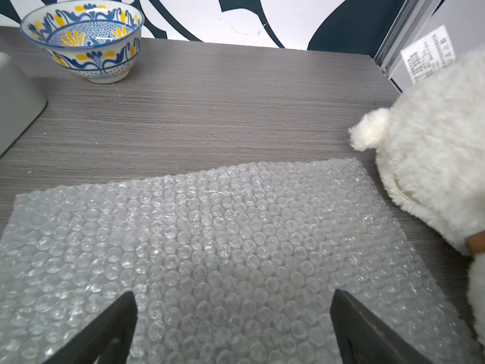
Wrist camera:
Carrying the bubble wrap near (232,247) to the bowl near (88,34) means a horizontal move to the left in the frame.
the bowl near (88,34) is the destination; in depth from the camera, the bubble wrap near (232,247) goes farther
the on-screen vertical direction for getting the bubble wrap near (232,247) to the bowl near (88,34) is up
